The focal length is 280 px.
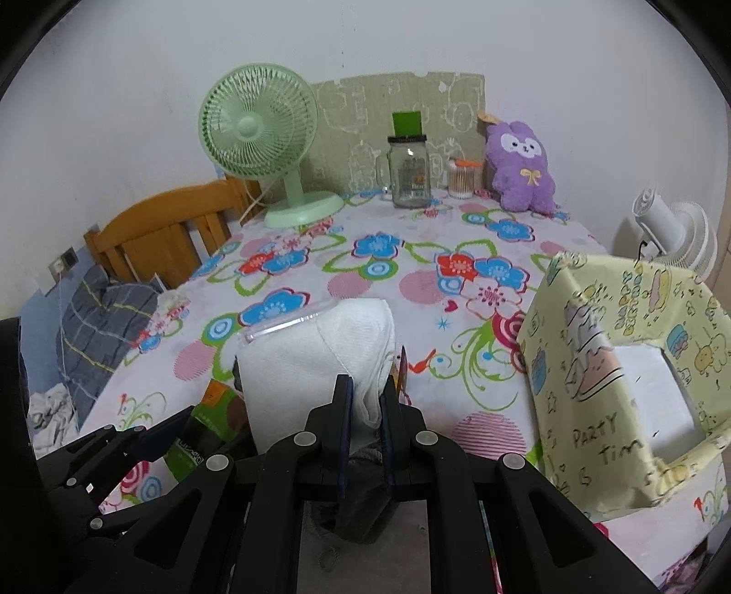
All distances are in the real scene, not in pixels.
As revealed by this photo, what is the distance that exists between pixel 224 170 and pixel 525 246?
1.688 ft

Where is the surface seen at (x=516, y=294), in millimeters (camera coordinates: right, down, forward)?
(167, -21, 275)

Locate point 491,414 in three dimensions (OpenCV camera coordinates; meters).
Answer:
(0.093, 0.073, 0.181)

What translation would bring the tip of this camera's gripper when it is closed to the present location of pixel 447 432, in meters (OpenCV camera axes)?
(0.058, 0.046, 0.048)

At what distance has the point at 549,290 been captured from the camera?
5.99 inches

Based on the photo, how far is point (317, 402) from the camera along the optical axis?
12.0 cm

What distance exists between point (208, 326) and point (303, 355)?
0.24m

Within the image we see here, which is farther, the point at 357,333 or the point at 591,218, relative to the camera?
the point at 591,218

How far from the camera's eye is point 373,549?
12.2 cm

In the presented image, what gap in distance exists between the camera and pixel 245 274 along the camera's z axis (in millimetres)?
390

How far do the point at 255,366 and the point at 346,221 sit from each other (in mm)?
402

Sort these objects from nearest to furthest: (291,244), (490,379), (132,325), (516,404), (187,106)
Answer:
(516,404), (490,379), (291,244), (187,106), (132,325)

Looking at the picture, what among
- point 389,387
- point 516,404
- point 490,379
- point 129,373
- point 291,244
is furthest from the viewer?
point 291,244

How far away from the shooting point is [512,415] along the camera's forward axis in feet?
0.58

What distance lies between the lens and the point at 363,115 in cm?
50.6

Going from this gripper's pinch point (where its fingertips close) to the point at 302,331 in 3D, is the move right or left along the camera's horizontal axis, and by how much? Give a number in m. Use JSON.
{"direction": "left", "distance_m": 0.030}

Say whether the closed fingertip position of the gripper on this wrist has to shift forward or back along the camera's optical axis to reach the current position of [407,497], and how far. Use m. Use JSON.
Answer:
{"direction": "back", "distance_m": 0.064}

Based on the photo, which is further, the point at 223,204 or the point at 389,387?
the point at 223,204

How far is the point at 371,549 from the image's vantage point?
0.12 metres

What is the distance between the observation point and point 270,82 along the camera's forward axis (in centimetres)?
30.4

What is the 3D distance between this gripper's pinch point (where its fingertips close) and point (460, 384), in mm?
109

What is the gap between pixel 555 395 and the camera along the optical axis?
13.4cm

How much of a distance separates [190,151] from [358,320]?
0.78m

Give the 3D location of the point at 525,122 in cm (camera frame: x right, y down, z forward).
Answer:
(36.3, -42.7, 44.3)

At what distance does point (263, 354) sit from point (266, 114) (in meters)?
0.39

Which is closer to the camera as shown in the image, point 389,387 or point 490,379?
point 389,387

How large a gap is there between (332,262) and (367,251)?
0.05 meters
